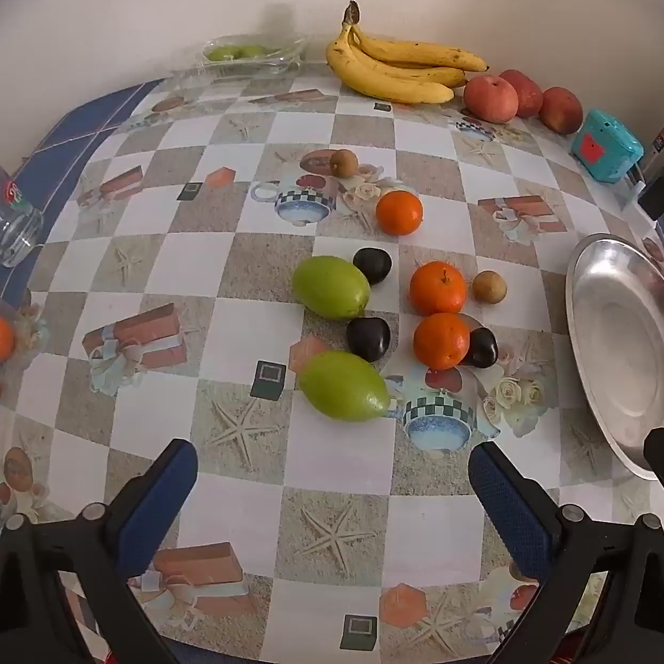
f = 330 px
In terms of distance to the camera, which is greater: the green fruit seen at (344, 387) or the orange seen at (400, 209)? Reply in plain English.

Probably the orange.

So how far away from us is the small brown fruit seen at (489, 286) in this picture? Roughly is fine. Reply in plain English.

8 in.

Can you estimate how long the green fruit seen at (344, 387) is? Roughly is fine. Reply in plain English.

It's 2 in long.

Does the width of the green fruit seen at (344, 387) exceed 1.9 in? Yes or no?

No

